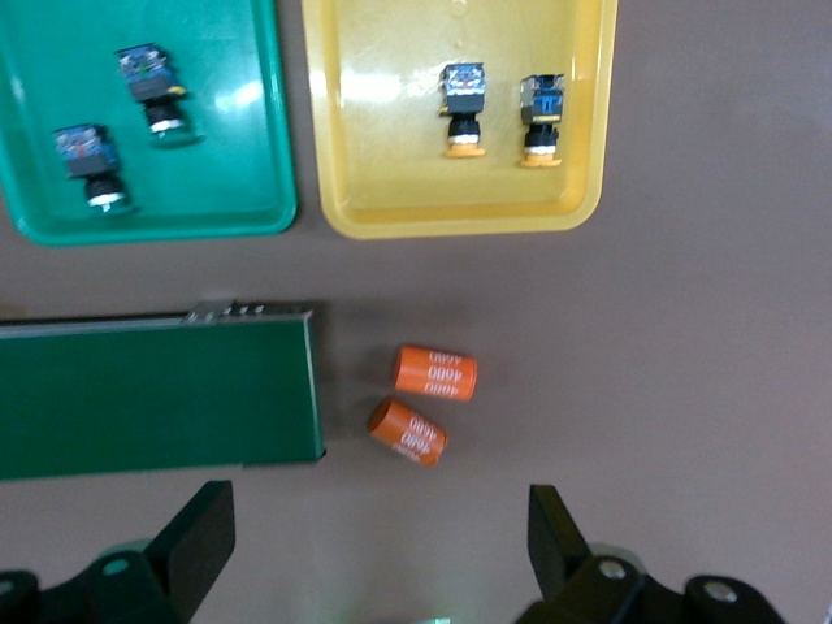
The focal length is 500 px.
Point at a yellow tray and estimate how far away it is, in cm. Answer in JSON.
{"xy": [390, 195], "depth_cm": 49.3}
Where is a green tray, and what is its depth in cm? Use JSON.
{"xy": [209, 181], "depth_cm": 47.5}
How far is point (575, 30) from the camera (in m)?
0.46
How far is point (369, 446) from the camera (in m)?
0.59
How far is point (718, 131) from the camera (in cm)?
49.8
